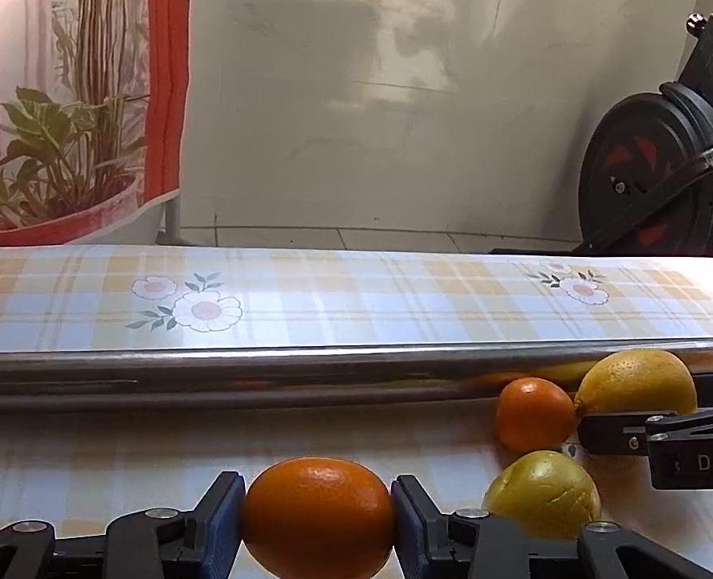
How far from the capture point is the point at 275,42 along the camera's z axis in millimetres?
1196

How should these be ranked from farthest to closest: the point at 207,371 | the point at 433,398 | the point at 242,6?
the point at 242,6, the point at 433,398, the point at 207,371

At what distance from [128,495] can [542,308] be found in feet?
0.930

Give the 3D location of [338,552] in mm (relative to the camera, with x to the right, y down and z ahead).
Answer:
(-3, 57, 121)

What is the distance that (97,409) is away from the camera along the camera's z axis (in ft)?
0.782

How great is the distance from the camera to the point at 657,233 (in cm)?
117.1

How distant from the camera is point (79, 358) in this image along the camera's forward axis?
23.7 cm

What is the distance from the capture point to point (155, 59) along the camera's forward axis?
36.21 inches

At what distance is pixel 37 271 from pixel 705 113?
1192mm

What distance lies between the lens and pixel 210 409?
0.835ft

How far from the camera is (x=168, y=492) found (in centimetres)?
22.0

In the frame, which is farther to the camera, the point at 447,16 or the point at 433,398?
the point at 447,16

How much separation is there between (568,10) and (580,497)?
1.411m

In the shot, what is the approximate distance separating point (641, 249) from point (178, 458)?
47.95 inches

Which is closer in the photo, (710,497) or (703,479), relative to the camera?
(703,479)

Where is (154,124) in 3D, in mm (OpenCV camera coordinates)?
(-349, -295, 991)

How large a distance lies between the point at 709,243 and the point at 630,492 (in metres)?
0.999

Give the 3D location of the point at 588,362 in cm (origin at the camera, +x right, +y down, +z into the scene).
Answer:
(12.3, 3.7, 30.1)

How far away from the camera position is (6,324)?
0.287 m

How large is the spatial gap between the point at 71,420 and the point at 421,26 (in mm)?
1244

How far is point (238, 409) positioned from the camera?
260mm

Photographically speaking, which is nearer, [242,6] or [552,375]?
[552,375]

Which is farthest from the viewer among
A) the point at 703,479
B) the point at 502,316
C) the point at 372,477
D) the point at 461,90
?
the point at 461,90
